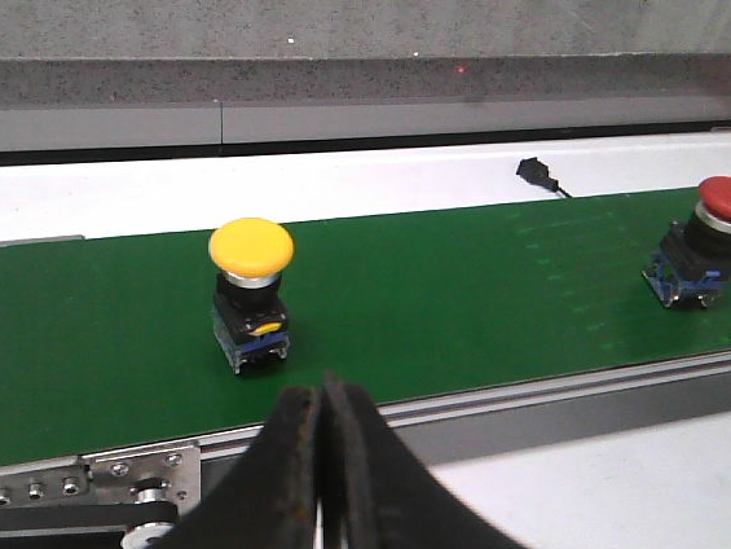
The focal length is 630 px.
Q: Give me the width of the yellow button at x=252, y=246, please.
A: 39 millimeters
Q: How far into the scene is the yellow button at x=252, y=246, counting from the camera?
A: 291 millimeters
